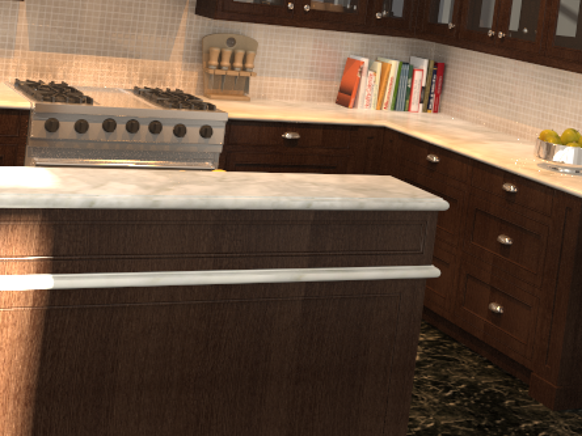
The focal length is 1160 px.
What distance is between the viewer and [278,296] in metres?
2.98

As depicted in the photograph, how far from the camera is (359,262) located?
10.0 ft

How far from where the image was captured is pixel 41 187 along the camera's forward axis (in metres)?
2.73

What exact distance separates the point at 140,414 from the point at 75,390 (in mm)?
176

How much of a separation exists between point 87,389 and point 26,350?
0.58 ft

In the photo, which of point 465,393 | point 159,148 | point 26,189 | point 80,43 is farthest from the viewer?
point 80,43

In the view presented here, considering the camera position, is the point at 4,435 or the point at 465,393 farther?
the point at 465,393

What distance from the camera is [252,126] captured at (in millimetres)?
5795

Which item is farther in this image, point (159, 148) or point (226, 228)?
point (159, 148)

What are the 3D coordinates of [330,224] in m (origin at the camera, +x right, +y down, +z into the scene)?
(0.10, 0.02, 3.00)

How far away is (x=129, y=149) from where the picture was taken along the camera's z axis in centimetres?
555

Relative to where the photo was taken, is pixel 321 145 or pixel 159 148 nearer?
pixel 159 148

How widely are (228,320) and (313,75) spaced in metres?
3.74

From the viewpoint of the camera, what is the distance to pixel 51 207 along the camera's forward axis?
8.80ft

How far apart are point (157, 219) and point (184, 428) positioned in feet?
1.76

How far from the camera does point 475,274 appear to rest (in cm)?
533

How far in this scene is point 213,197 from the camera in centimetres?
284

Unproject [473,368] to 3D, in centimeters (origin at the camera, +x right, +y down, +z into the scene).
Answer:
(81, 66, 520)

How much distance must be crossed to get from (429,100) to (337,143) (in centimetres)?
91

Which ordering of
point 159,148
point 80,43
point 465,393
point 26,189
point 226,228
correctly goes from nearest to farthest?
1. point 26,189
2. point 226,228
3. point 465,393
4. point 159,148
5. point 80,43

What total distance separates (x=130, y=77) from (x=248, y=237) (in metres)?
3.37

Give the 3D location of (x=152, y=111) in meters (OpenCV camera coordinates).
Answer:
(-0.64, -0.50, 5.50)

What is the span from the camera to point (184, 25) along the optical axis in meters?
6.15
